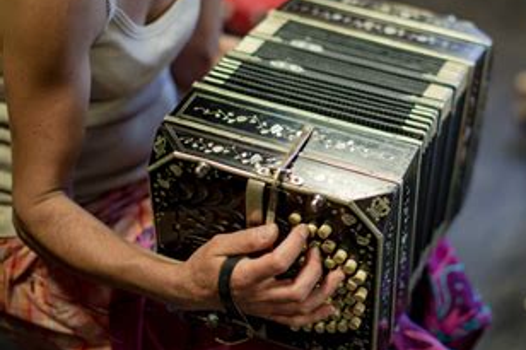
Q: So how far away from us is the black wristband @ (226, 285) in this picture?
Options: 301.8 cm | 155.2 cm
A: 155.2 cm
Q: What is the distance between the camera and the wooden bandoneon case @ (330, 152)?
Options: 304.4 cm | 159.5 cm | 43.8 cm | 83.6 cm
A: 159.5 cm
